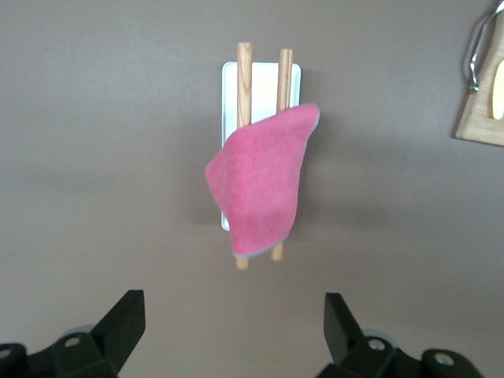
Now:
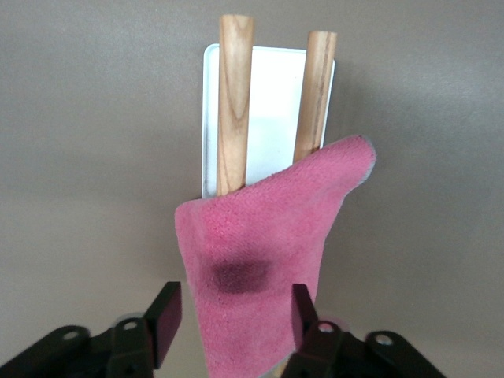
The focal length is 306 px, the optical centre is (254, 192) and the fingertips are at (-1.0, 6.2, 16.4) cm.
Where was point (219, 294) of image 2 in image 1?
[239, 182]
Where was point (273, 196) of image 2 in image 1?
[265, 127]
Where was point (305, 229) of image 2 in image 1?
[284, 152]
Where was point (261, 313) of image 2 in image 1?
[262, 201]
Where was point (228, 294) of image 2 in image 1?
[244, 183]
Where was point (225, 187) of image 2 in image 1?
[241, 124]
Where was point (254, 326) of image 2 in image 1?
[259, 209]
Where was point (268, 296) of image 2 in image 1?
[266, 190]
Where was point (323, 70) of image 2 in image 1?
[287, 67]
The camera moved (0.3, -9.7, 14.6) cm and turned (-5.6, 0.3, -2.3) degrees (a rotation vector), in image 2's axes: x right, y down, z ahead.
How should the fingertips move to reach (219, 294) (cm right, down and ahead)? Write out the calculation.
Match in image 1: (239, 182)
Lens distortion: small
Corrected for the turn = (239, 182) rotated by (5.6, -0.3, 2.3) degrees = (238, 151)
Disparity in y = 151 - 294 = -143 px
Pixels from centre = 151 - 192 = -41 px
Depth = (focal length · move down - pixels from centre · move ahead) / disparity = (306 · (-9.7) - (-41) · 14.6) / (-143) = (-2968.2 - (-598.6)) / (-143) = -2369.6 / (-143) = 16.6 cm
Right of the camera = (x - centre x) · depth / focal length = (219 - 254) · 16.6 / 306 = -1.9 cm
Down from the camera = (y - centre y) · depth / focal length = (294 - 192) · 16.6 / 306 = 5.5 cm
From the fingertips = (right, down, depth) - fingertips = (-1.9, 5.5, 16.6) - (-1.0, 6.2, 16.4) = (-0.9, -0.7, 0.2) cm
Would the fingertips close on that exact spot? yes
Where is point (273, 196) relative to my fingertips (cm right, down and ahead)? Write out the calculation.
Match in image 1: (265, 127)
Lens distortion: small
Corrected for the turn = (265, 127) rotated by (5.6, -0.3, 2.3) degrees = (267, 95)
Disparity in y = 95 - 196 = -101 px
Pixels from centre = 95 - 192 = -97 px
Depth = (focal length · move down - pixels from centre · move ahead) / disparity = (306 · (-9.7) - (-97) · 14.6) / (-101) = (-2968.2 - (-1416.2)) / (-101) = -1552 / (-101) = 15.4 cm
Right of the camera = (x - centre x) · depth / focal length = (273 - 254) · 15.4 / 306 = 1.0 cm
Down from the camera = (y - centre y) · depth / focal length = (196 - 192) · 15.4 / 306 = 0.2 cm
From the fingertips = (right, down, depth) - fingertips = (1.0, 0.2, 15.4) - (-1.0, 6.2, 16.4) = (2.0, -6.0, -1.0) cm
Would the fingertips close on that exact spot? no
